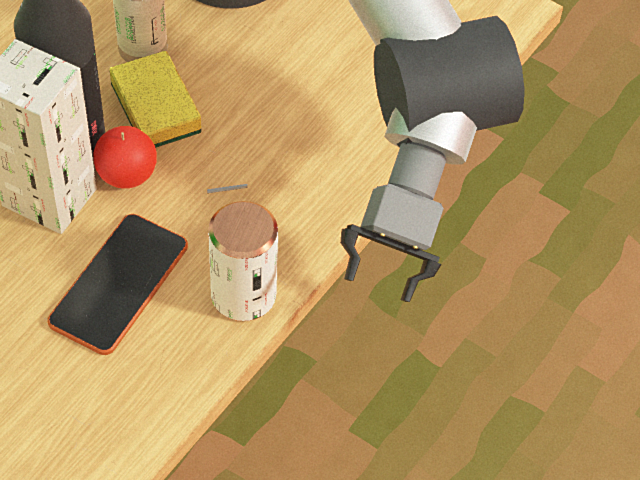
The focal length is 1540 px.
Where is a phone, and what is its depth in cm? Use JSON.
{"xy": [117, 284], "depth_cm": 154.9}
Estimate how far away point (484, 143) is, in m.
2.628
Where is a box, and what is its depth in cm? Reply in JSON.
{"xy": [43, 137], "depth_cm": 145.6}
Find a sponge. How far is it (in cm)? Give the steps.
Location: (156, 98)
Edge pixels: (126, 114), (184, 86)
Apparent size = sqrt((184 - 126)^2 + (114 - 86)^2) = 64 px
Actual size: about 7.1 cm
Depth = focal length * actual size / apparent size = 1540 * 7.1 / 64 = 170.8 cm
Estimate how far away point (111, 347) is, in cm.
150.8
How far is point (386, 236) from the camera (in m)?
1.442
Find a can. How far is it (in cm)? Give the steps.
Location: (243, 260)
Edge pixels: (210, 261), (276, 261)
Apparent size = 276 - 210 = 66 px
Actual size: about 6.3 cm
Depth = focal length * actual size / apparent size = 1540 * 6.3 / 66 = 147.0 cm
